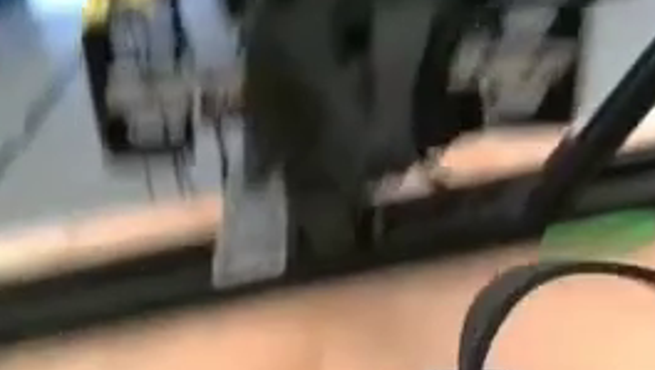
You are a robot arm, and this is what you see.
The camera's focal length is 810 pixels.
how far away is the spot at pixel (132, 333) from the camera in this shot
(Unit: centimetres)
53.0 centimetres
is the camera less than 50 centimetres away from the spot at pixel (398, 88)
yes
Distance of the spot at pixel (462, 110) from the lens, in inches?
12.0 inches
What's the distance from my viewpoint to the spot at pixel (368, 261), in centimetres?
53.4 centimetres
